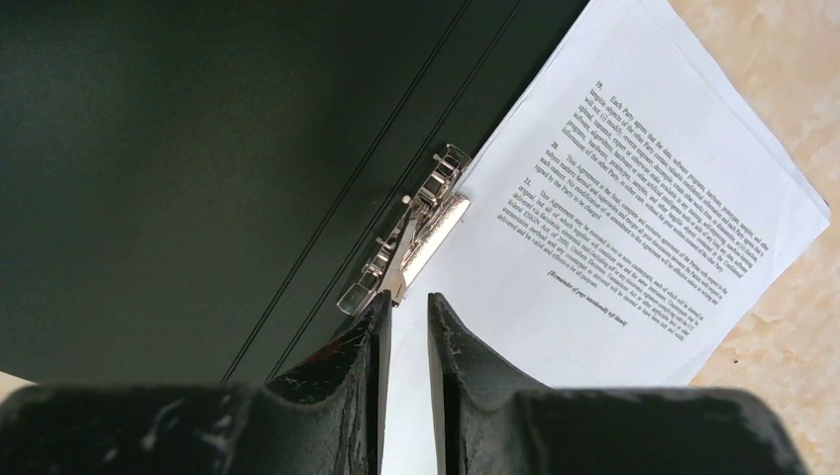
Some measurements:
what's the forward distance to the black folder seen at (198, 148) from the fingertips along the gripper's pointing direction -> 2.7 inches or so.
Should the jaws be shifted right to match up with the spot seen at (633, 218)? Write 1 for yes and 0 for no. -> 1
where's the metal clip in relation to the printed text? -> to the left of it
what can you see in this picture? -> an open dark folder with a metal clip, some printed white papers, a beige speckled surface and two black gripper fingers.
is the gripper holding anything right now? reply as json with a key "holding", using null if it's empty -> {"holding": null}
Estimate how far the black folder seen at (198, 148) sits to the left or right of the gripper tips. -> That's 3.6 inches to the left.
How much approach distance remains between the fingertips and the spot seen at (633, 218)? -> 3.2 inches forward.
